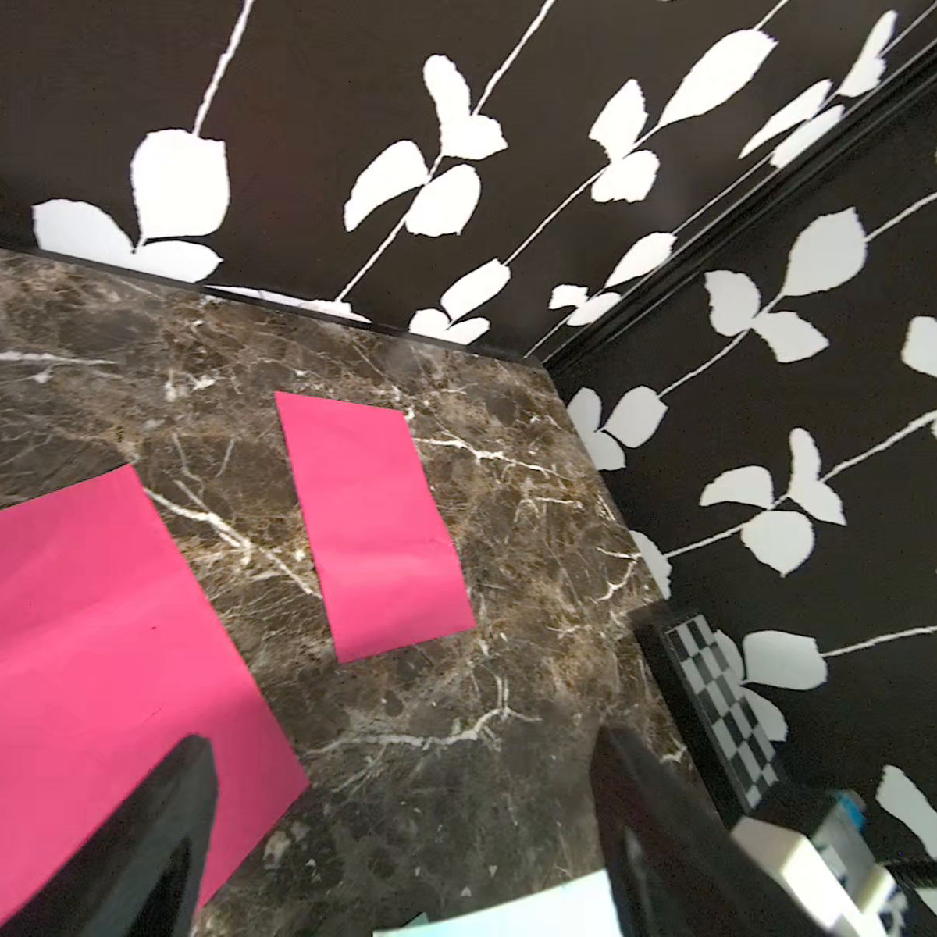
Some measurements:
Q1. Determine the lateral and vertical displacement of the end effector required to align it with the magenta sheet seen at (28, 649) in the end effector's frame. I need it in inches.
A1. left by 7.0 in / down by 4.1 in

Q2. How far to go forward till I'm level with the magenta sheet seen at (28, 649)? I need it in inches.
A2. 4.9 in

